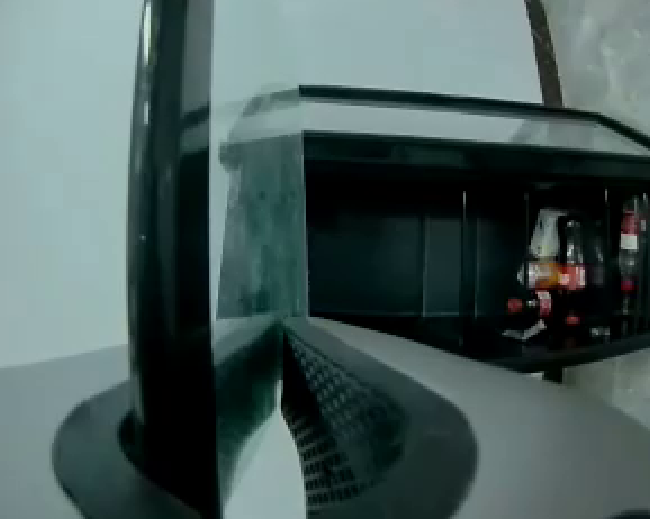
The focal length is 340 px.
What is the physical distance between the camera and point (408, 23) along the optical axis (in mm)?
879

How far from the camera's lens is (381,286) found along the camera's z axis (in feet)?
2.799

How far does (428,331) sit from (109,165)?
3.114 ft

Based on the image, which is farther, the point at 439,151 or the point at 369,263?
the point at 369,263

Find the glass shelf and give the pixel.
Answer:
(426, 237)

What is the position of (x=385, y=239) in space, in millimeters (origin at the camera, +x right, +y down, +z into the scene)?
(148, -46, 842)

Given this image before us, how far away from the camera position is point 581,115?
814 mm

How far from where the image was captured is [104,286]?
880 mm

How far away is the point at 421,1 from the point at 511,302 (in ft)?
3.058

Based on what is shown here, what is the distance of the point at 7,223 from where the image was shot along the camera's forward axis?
82.9 cm

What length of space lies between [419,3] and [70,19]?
4.041 ft

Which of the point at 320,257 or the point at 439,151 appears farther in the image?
the point at 320,257

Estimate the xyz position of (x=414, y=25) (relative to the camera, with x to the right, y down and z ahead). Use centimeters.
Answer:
(31.0, -70.6, 88.3)

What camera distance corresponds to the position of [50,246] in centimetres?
85.2

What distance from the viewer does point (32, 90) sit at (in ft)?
2.574

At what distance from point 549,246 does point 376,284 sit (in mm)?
430

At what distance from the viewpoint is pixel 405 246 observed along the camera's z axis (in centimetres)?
84.9
